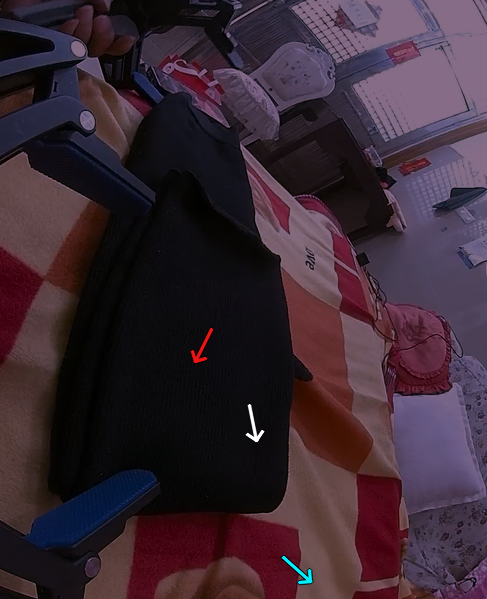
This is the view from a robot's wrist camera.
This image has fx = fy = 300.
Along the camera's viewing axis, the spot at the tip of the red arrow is 137 mm out.
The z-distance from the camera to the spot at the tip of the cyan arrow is 154 mm.
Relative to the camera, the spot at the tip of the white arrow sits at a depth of 142 mm.
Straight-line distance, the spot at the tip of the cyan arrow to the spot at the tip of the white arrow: 153 mm.
